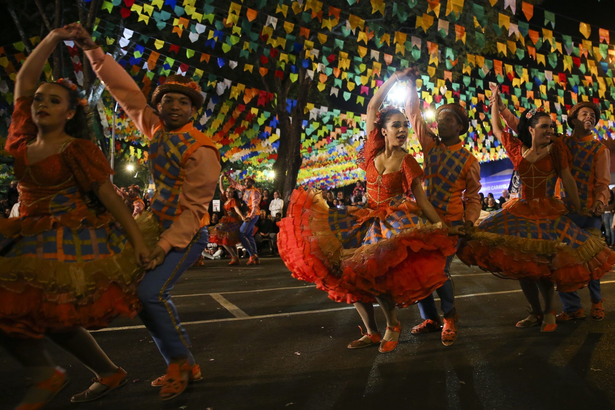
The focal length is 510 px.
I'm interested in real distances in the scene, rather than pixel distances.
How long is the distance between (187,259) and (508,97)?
54.9ft

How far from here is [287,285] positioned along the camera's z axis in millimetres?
8141

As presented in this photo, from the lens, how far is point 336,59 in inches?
739

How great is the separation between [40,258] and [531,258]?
3.84 metres

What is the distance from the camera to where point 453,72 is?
2145 centimetres

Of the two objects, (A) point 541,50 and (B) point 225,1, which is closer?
(B) point 225,1

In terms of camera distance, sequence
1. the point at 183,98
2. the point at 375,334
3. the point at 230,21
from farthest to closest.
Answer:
the point at 230,21 → the point at 375,334 → the point at 183,98

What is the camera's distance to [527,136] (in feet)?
17.3

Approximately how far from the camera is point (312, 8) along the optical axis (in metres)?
9.84

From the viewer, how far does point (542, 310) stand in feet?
18.1

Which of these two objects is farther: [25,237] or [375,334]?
[375,334]

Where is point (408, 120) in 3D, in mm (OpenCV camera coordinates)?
(968, -810, 4871)

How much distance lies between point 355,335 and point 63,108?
3124 millimetres

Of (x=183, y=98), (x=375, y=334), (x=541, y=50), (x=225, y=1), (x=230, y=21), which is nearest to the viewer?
(x=183, y=98)

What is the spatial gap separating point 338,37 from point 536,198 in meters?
16.1

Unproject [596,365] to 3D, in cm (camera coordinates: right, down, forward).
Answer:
(205, 114, 361)

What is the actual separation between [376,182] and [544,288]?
6.26 feet

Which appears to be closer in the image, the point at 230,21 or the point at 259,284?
the point at 259,284

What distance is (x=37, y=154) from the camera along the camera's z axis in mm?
2900

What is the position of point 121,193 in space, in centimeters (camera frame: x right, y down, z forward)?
(-345, -22, 945)

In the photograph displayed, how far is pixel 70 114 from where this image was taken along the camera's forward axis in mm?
3059

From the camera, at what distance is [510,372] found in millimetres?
3510

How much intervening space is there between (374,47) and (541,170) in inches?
675
